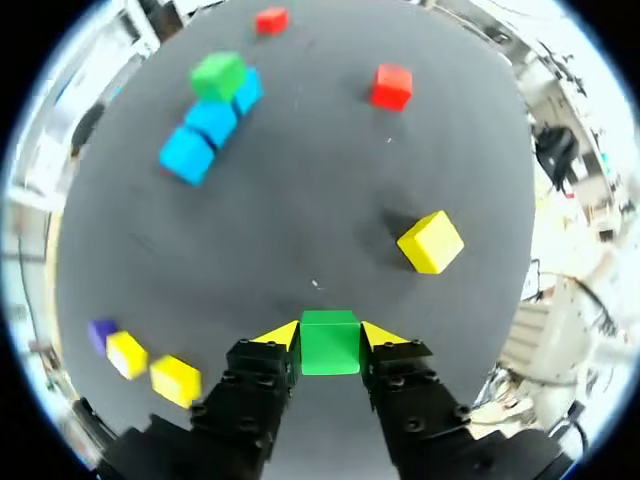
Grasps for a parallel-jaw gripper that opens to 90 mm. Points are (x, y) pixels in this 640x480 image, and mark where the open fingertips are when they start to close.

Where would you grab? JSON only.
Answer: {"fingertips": [[397, 217], [446, 269]]}

